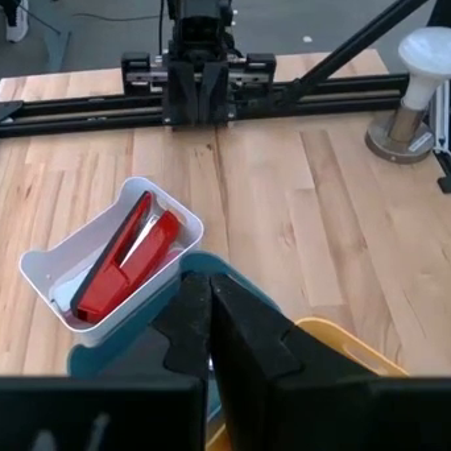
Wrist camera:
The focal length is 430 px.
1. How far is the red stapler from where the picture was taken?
514 mm.
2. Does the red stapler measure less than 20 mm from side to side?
No.
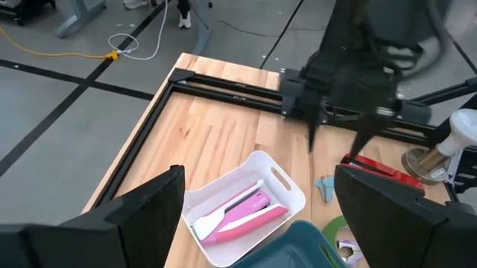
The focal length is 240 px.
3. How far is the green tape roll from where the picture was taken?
467 mm.
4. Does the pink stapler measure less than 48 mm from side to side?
No.
